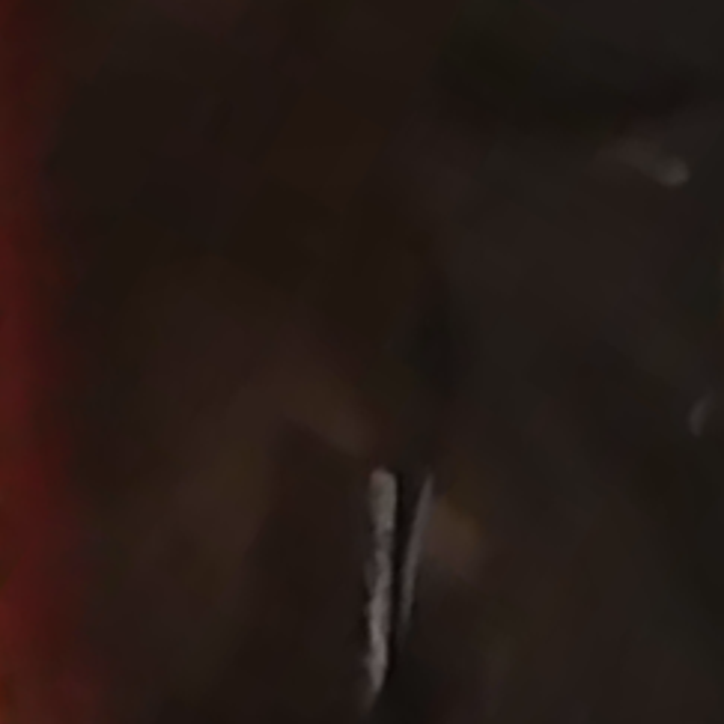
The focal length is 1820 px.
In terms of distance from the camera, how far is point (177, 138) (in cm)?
61.9

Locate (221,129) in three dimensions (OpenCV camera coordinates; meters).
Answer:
(-0.048, -0.079, 0.621)

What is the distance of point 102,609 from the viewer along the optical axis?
0.577 m

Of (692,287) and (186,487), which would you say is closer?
(692,287)

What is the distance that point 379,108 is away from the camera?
0.628m

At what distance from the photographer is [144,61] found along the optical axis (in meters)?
0.628

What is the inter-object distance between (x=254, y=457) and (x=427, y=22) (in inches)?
6.45

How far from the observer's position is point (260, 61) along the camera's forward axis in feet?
2.059

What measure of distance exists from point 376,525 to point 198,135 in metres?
0.146

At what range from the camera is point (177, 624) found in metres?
0.578

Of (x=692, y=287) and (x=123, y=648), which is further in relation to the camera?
(x=123, y=648)

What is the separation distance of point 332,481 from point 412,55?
0.498 ft

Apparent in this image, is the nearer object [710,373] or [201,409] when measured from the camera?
[710,373]

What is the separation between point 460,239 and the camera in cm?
61.8

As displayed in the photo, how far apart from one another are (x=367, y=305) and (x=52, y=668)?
0.153 metres

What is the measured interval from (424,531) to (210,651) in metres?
0.076

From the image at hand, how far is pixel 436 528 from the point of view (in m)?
0.588

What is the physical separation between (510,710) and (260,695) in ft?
0.862

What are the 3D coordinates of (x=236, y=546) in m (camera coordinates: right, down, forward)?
(-0.039, 0.058, 0.588)

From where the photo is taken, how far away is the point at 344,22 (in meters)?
0.629

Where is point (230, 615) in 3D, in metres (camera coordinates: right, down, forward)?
(-0.040, 0.078, 0.581)
